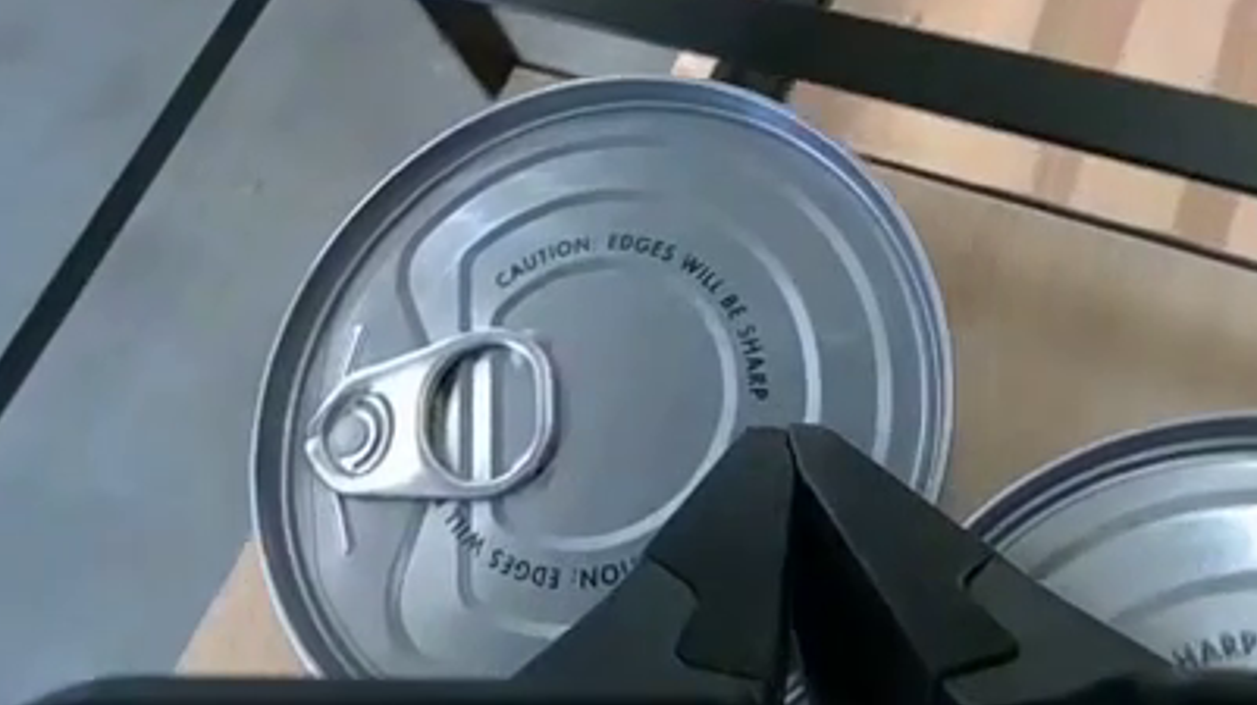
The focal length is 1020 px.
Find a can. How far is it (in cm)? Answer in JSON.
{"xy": [622, 280], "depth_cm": 12.8}
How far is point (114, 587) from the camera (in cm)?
122.2
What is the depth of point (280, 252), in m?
1.35
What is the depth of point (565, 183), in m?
0.13
